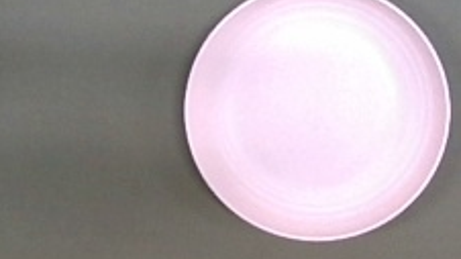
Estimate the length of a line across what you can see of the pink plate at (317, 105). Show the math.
Actual size ~ 19.6 cm
Opposite edges: (184, 111), (449, 111)
Size in pixels = 449 - 184 = 265 px
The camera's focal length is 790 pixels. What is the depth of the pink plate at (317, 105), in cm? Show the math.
Depth = focal length * actual size / size in pixels = 790 * 19.6 / 265 = 58.4 cm
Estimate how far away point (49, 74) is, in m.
0.61
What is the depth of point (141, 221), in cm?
62.4
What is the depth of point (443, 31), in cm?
59.4
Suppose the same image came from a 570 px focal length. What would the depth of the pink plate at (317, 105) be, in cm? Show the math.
Depth = focal length * actual size / size in pixels = 570 * 19.6 / 265 = 42.2 cm
